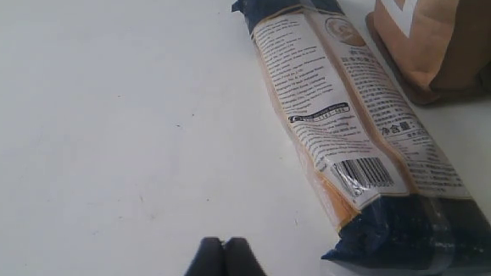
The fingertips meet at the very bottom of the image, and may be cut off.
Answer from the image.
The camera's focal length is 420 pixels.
How far left/right, up/down and in/out from the fingertips is the noodle packet at (x=346, y=116), in centimeters? A rough figure will do.
8 cm right, then 0 cm up, then 15 cm forward.
